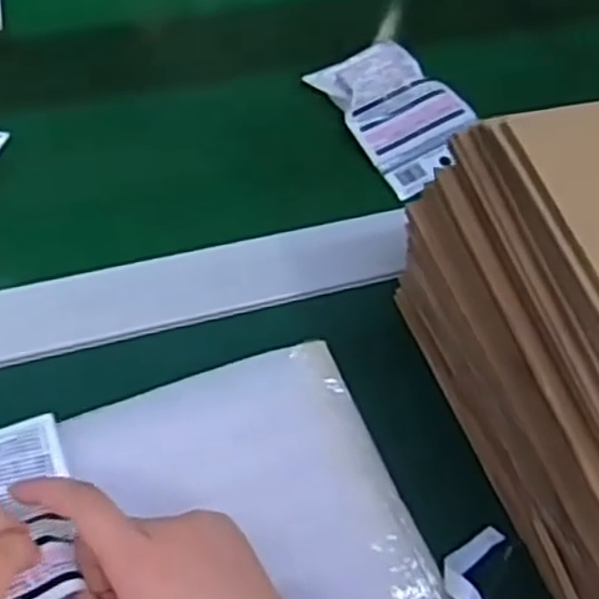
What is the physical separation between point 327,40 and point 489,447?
760mm

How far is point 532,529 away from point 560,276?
0.154 meters

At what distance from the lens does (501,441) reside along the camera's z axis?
48.2cm

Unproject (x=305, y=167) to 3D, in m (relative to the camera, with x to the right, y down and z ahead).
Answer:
(0.004, -0.119, 0.751)

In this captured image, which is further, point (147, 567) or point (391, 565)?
point (391, 565)

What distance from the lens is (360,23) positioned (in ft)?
3.566

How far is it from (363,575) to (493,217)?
0.658 feet

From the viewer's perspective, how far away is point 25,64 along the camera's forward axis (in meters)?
1.155

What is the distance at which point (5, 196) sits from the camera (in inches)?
33.56

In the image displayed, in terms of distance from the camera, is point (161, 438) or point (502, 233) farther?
point (161, 438)

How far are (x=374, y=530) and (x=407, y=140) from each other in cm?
30.2

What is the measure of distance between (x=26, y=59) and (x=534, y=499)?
0.963 m

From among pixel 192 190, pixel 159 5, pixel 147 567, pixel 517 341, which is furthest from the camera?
pixel 159 5

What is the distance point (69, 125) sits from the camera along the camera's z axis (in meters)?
0.846

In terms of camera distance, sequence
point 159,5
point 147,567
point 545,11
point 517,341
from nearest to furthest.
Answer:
point 147,567 → point 517,341 → point 545,11 → point 159,5

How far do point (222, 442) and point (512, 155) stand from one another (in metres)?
0.224

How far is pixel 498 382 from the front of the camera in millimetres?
448

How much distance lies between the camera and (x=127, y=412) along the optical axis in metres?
0.479

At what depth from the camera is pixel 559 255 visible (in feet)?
1.335

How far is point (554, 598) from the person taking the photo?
1.542 feet

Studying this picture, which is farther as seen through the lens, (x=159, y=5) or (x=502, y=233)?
(x=159, y=5)

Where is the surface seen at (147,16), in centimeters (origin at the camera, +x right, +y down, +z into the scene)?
(-21.7, -40.6, 115.5)

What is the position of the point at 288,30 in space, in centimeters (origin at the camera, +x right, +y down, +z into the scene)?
(-1.5, -37.2, 113.3)
